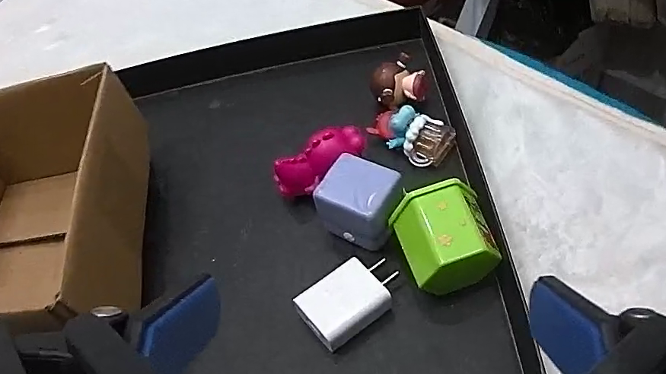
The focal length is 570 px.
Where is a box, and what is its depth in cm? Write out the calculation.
Position in the image: (437, 222)
Edge pixels: (422, 187), (466, 286)
Size in the image = sqrt((466 - 422)**2 + (286 - 187)**2) = 108 px
Actual size ~ 6.2 cm
Depth = focal length * actual size / size in the image = 570 * 6.2 / 108 = 32.7 cm
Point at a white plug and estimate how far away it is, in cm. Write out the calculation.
Position in the image: (340, 304)
Edge pixels: (310, 327), (376, 277)
Size in the image = sqrt((376 - 310)**2 + (327 - 277)**2) = 83 px
Actual size ~ 4.7 cm
Depth = focal length * actual size / size in the image = 570 * 4.7 / 83 = 32.3 cm
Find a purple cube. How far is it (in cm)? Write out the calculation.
Position in the image: (357, 198)
Edge pixels: (342, 237), (371, 162)
Size in the image = sqrt((371 - 342)**2 + (237 - 162)**2) = 80 px
Actual size ~ 5.0 cm
Depth = focal length * actual size / size in the image = 570 * 5.0 / 80 = 35.6 cm
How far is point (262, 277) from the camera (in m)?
0.34
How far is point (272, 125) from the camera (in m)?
0.43
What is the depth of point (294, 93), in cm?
45.2
